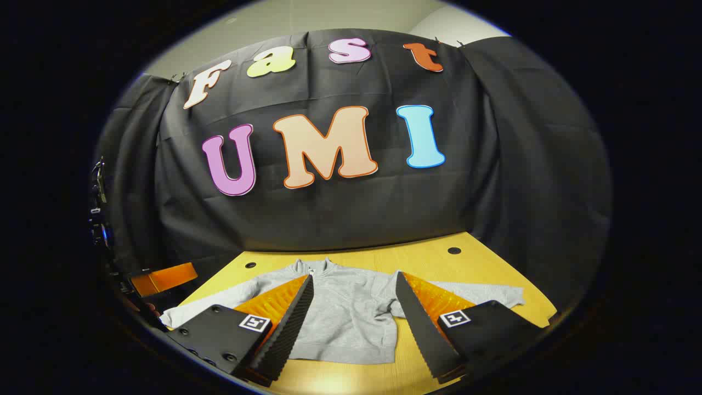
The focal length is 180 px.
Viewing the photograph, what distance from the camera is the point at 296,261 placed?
62.8 cm

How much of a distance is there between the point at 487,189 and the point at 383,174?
1.781 feet

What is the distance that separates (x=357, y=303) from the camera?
1.281 feet

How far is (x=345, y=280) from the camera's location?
0.513 metres

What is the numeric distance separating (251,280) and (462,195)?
3.045ft

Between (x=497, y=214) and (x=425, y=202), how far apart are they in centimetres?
43.6

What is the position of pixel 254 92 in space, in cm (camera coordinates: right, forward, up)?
(-41.7, 52.8, 53.7)

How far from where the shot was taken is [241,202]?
0.655 meters

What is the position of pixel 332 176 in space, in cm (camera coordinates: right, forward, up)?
(-7.2, 66.5, 11.2)

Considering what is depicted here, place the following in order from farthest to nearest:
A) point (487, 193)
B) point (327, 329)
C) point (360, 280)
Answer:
1. point (487, 193)
2. point (360, 280)
3. point (327, 329)

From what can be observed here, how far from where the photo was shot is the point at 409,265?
21.57 inches

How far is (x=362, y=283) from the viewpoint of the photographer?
0.490 m

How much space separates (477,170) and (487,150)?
0.146m

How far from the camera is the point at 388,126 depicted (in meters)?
0.642

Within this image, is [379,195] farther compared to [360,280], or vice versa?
[379,195]

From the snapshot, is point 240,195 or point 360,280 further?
point 240,195

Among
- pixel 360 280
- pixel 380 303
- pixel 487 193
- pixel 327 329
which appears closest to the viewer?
pixel 327 329

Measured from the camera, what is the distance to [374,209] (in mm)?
693

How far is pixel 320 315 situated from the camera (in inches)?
13.48

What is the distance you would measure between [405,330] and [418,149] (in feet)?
2.311

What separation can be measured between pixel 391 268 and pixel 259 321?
1.813 feet

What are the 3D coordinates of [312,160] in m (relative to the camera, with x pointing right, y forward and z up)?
(-0.146, 0.640, 0.180)

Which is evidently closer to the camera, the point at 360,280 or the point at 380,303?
the point at 380,303
